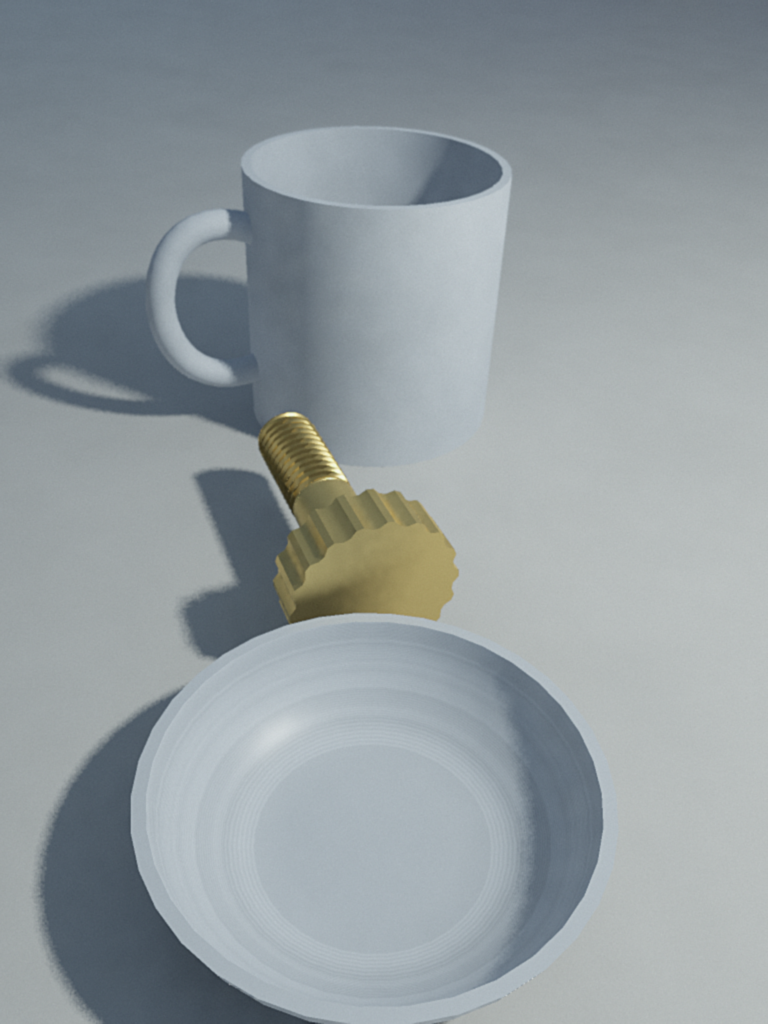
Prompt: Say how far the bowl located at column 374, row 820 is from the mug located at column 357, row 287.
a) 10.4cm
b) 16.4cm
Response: b)

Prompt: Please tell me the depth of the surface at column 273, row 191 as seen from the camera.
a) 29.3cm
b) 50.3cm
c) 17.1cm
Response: a)

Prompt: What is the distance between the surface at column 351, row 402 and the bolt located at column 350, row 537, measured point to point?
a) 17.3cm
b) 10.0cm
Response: b)

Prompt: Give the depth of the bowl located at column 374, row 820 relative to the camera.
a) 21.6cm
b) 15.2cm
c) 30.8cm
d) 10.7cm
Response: a)

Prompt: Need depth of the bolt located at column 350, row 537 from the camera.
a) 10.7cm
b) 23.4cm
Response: b)

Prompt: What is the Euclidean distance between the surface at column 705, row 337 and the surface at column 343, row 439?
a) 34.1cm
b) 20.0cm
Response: b)

